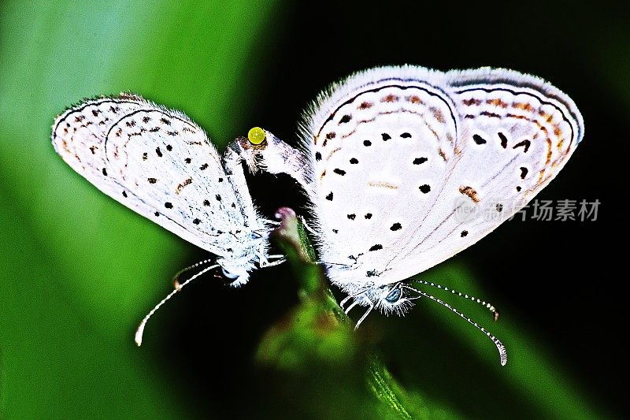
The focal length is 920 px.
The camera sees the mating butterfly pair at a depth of 0.046 m.
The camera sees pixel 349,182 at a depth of 0.046 m.
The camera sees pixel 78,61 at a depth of 0.042 m.
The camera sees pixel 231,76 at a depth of 0.044 m.
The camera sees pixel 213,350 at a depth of 0.049 m.
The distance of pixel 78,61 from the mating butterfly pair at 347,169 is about 0.014 m.
